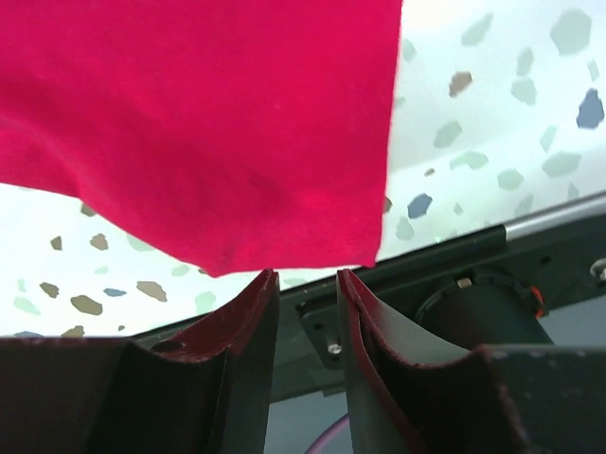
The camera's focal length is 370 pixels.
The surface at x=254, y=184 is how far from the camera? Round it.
7 inches.
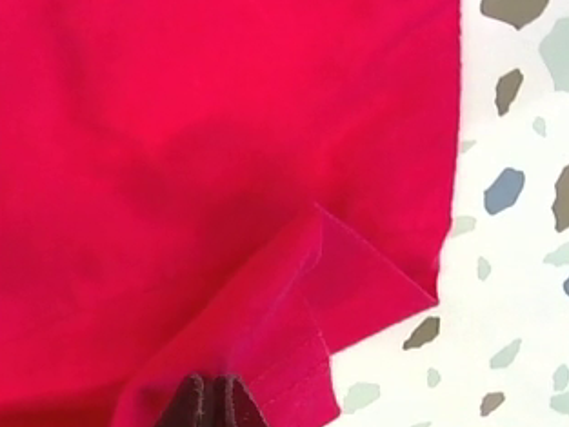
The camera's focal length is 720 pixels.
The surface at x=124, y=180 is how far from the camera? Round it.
8 inches.
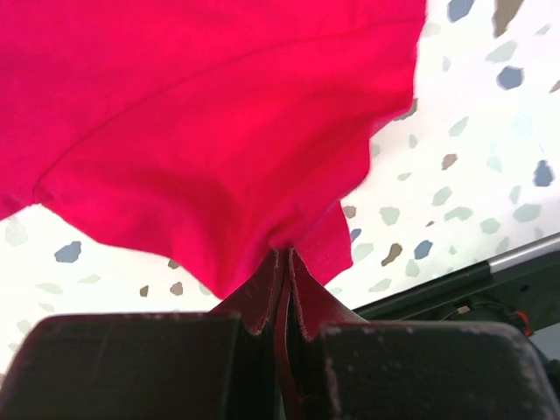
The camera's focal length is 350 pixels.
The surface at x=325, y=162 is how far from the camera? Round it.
7 inches.
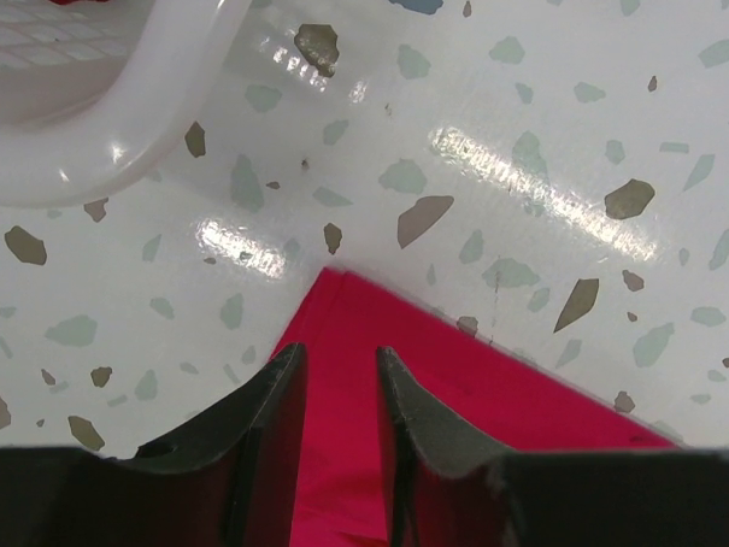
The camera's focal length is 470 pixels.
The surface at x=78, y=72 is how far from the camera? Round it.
5 inches.
